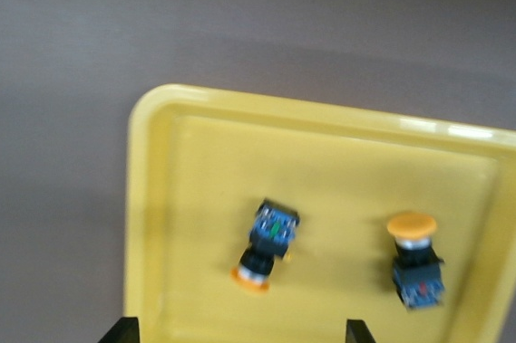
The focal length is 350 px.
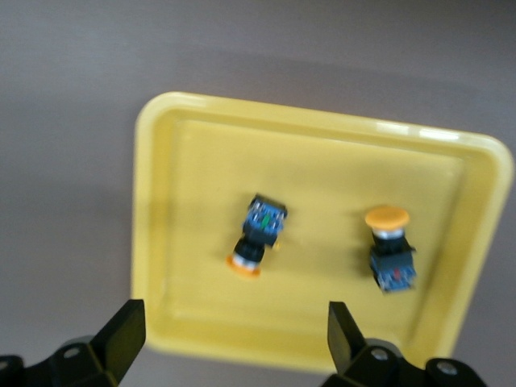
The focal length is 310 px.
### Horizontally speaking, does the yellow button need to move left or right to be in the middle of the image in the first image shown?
left

